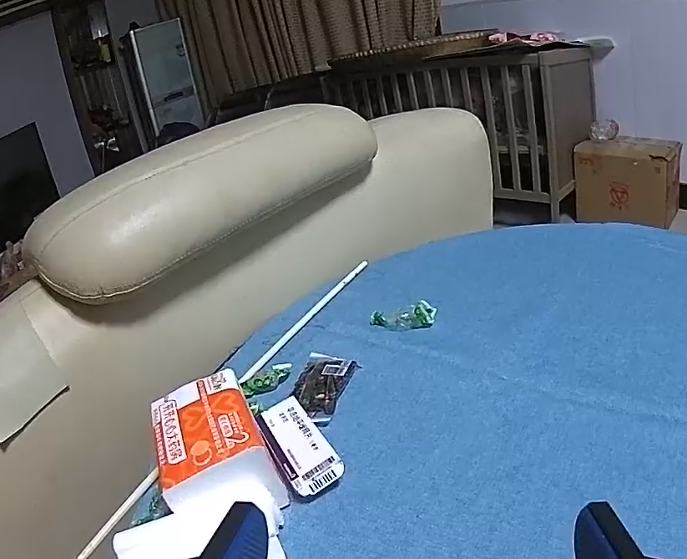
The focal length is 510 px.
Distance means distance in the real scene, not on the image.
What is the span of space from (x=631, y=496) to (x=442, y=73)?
209.3cm

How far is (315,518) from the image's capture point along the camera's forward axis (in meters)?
0.357

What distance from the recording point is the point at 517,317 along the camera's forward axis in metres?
0.541

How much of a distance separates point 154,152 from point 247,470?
1.351ft

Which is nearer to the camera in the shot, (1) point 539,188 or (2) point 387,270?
(2) point 387,270

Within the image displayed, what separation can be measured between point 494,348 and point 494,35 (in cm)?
196.5

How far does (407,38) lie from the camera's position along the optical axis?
2820 millimetres

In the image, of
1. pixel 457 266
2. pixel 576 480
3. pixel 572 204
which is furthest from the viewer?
pixel 572 204

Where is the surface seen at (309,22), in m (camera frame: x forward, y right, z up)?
(3.149, -0.277, 1.734)

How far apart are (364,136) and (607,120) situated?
2.013 meters

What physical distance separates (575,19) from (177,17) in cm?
317.9

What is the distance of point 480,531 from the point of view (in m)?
0.313

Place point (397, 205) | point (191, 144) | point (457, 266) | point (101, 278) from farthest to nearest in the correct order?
point (397, 205) > point (457, 266) > point (191, 144) > point (101, 278)

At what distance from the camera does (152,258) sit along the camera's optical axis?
516mm

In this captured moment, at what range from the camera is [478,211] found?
1011 millimetres

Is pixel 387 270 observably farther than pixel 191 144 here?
Yes

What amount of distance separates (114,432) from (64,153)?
385.3 centimetres

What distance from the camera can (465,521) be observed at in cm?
32.2

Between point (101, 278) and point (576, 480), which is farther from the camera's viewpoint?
point (101, 278)

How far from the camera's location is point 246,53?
3595 millimetres

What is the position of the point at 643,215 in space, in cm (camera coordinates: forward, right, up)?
(196.9, 128.7, 33.4)

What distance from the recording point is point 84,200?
1.668 feet

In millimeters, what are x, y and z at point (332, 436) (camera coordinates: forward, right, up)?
(438, -11, -137)
